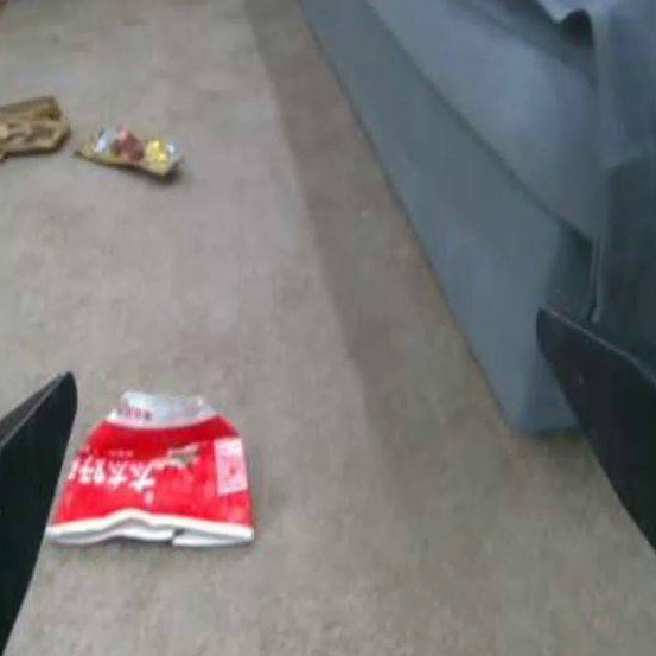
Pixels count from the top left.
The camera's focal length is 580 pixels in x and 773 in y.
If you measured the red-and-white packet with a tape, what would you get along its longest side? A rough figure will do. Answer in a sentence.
Taking its longest dimension, the red-and-white packet measures about 15 centimetres.
